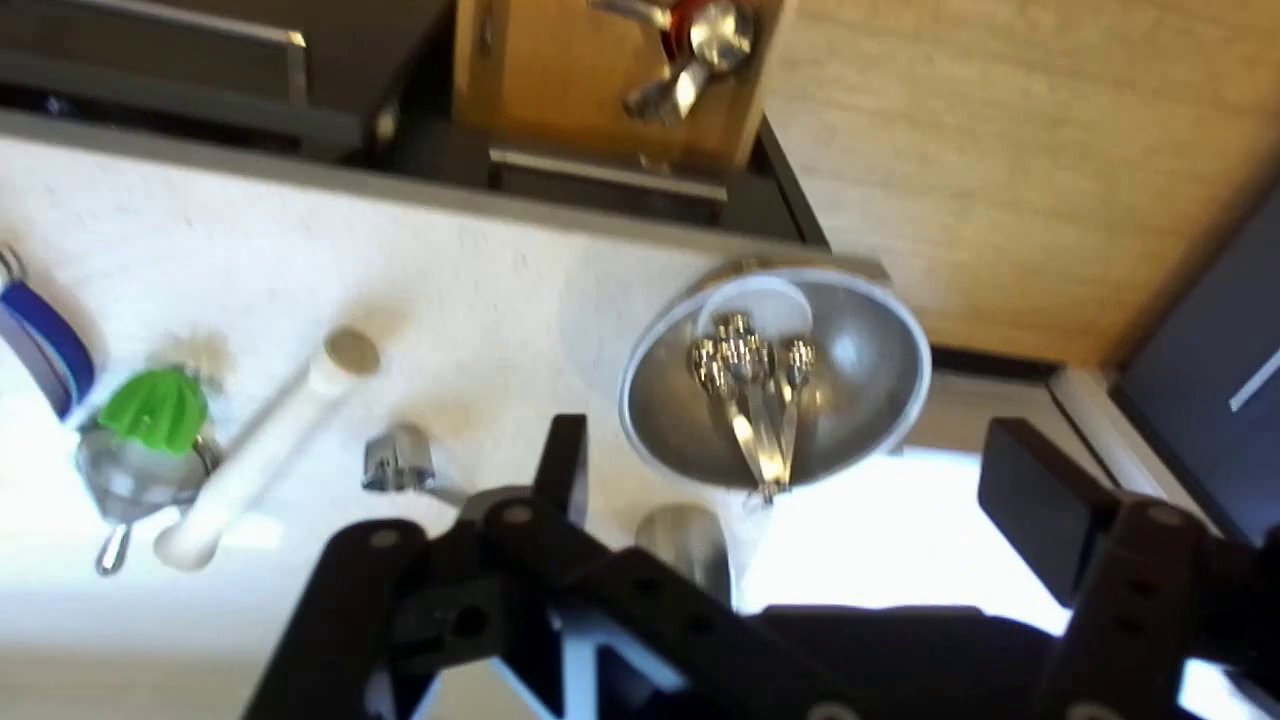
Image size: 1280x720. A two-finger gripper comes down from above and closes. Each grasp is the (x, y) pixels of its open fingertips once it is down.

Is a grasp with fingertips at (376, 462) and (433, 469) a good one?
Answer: No

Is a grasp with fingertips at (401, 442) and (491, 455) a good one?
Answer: No

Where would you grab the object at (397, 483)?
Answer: [[353, 439], [451, 462]]

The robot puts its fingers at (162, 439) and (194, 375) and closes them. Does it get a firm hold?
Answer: Yes

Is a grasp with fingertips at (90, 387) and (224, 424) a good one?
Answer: Yes

